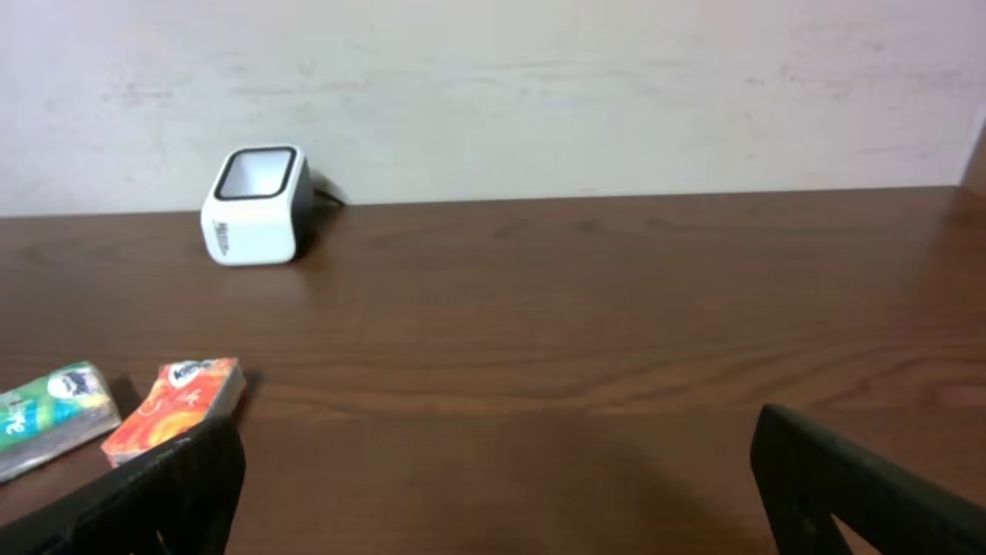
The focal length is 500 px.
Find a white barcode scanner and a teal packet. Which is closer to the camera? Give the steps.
White barcode scanner: at (262, 195), depth ≈ 48.7 cm
Teal packet: at (59, 409), depth ≈ 29.8 cm
Comparison: 29.8 < 48.7
Closer to the camera: teal packet
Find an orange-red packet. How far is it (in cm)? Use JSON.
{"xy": [196, 387], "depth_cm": 30.6}
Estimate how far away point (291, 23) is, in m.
0.519
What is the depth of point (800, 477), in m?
0.081
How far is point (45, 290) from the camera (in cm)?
47.9
